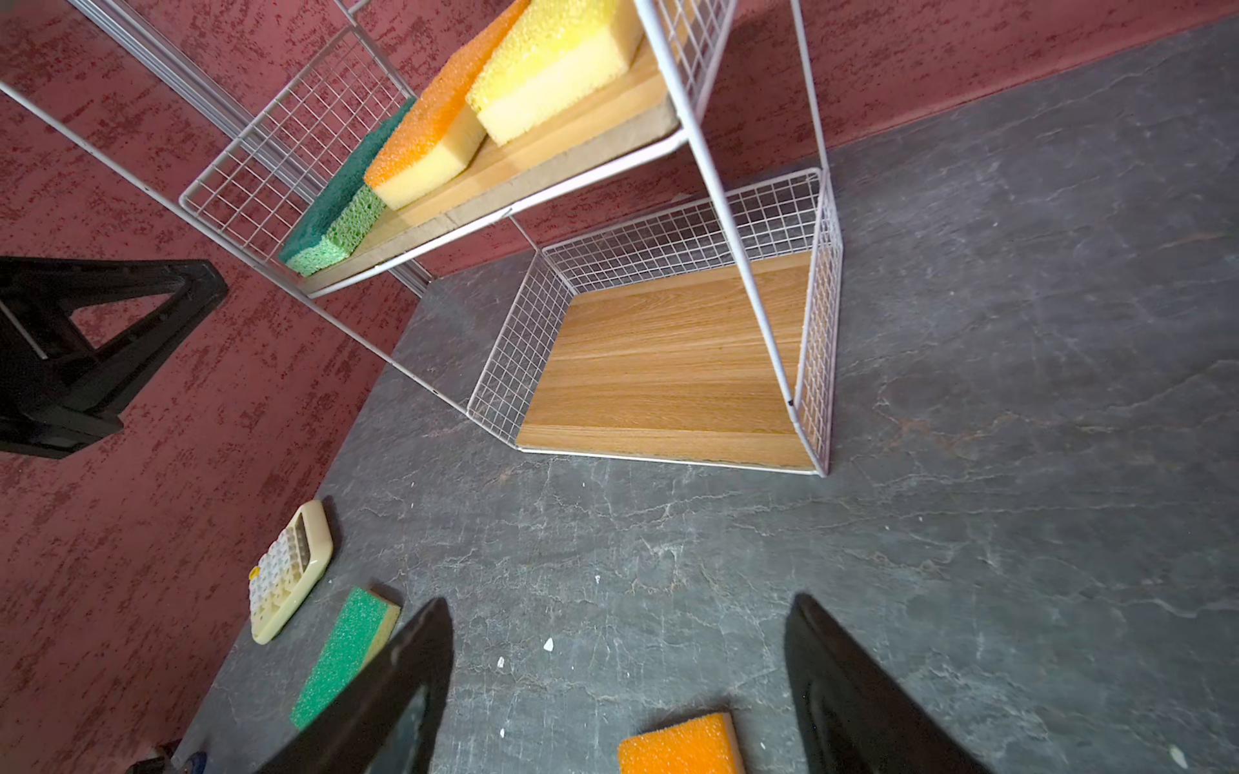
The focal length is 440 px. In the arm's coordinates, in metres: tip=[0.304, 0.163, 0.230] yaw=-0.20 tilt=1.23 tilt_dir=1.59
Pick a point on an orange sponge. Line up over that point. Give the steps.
Orange sponge: at (690, 748)
Where the gripper would land: (818, 706)
Error right in the image ~ -0.068 m
Error up in the image ~ -0.016 m
Image right, in the arm's axes = (cos(yaw), sin(yaw)) = (cos(-0.20), sin(-0.20)) = (0.980, -0.199)
Image up, in the arm's axes = (-sin(yaw), cos(yaw)) = (0.199, 0.980)
Move = error right * image right + error up * image up = -0.068 * (0.980, -0.199) + (-0.016) * (0.199, 0.980) = (-0.070, -0.002) m
Goal = tip + move = (0.304, 0.163) + (-0.070, -0.002) = (0.234, 0.161) m
Length of the move = sqrt((-0.070)**2 + (-0.002)**2) = 0.070 m
Lined up to begin with (within 0.02 m)? 0.070 >= 0.02, so no
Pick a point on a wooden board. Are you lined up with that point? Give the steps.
Wooden board: at (655, 382)
Where the gripper would land: (818, 706)
Error right in the image ~ -0.069 m
Error up in the image ~ 0.228 m
Image right, in the arm's axes = (cos(yaw), sin(yaw)) = (cos(-0.20), sin(-0.20)) = (0.980, -0.199)
Image up, in the arm's axes = (-sin(yaw), cos(yaw)) = (0.199, 0.980)
Move = error right * image right + error up * image up = -0.069 * (0.980, -0.199) + 0.228 * (0.199, 0.980) = (-0.022, 0.237) m
Goal = tip + move = (0.304, 0.163) + (-0.022, 0.237) = (0.282, 0.400) m
Length of the move = sqrt((-0.022)**2 + 0.237**2) = 0.238 m
Lined up (within 0.02 m)? 0.238 >= 0.02, so no
